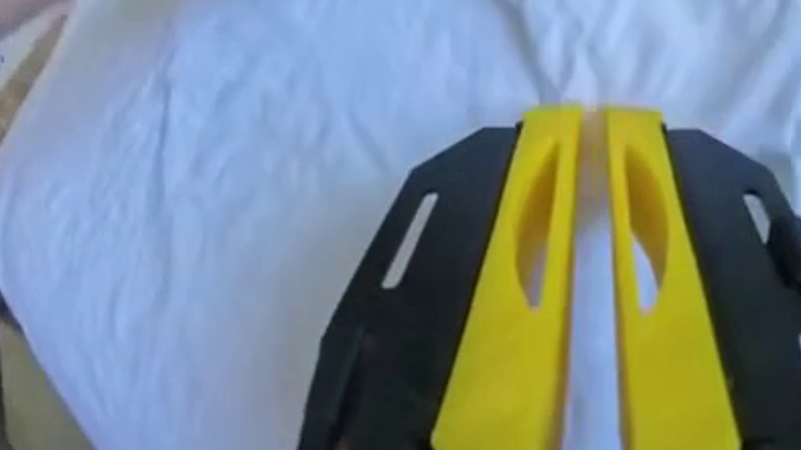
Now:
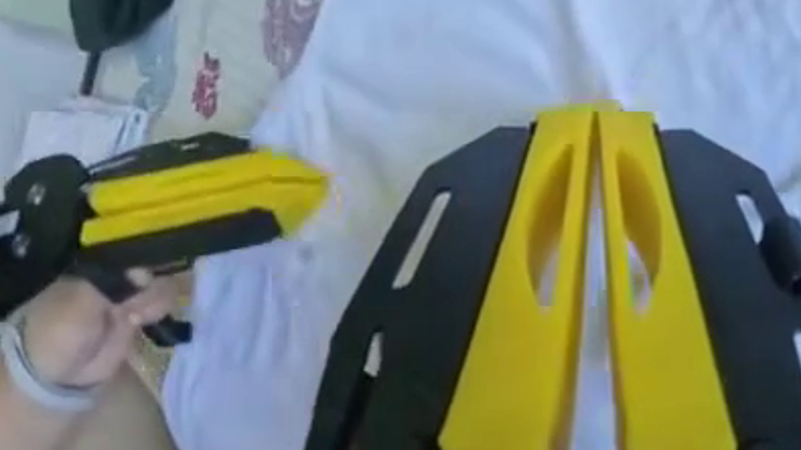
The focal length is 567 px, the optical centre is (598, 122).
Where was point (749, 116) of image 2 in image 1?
out of view
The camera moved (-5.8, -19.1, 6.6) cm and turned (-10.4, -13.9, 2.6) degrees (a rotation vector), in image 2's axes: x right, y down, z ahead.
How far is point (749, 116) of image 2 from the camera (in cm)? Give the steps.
In image 1: out of view, so can't triangulate
Depth by eye: about 14.9 cm
